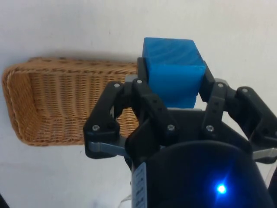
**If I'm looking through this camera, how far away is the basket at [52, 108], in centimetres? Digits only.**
51.8

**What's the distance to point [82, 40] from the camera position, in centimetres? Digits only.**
44.7

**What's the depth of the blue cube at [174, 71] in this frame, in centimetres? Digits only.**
19.7

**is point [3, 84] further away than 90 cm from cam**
no

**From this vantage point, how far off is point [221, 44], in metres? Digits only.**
0.493

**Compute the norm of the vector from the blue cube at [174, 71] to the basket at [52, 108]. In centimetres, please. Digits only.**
37.7

